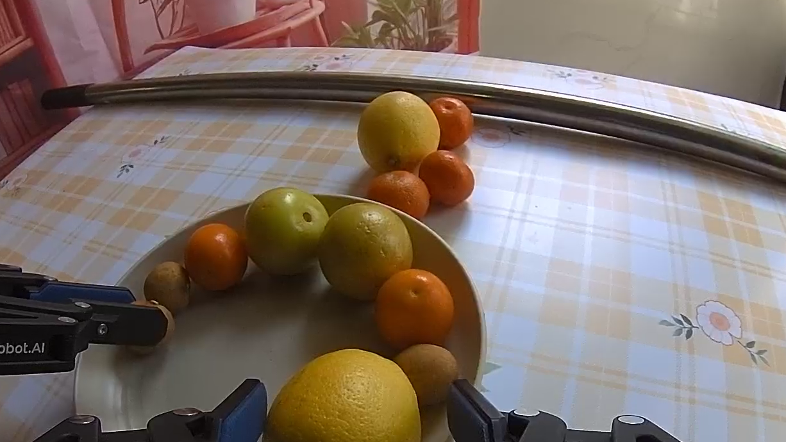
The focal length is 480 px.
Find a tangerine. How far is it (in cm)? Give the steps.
Pixel: (415, 308)
Opposite edges: (375, 312), (454, 304)
Span in the image = √((454 − 375)² + (312 − 304)²) = 79 px
Actual span ≈ 3.5 cm
Distance from the camera = focal length × actual span / span in the image = 480 × 3.5 / 79 = 21.3 cm
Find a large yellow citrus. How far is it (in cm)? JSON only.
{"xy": [343, 430], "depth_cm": 11.9}
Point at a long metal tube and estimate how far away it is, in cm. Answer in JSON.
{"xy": [445, 87], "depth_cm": 36.7}
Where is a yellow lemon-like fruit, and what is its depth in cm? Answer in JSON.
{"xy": [397, 130], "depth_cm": 29.1}
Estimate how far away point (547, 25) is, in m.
1.192
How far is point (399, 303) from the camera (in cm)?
20.4
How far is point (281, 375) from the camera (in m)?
0.220
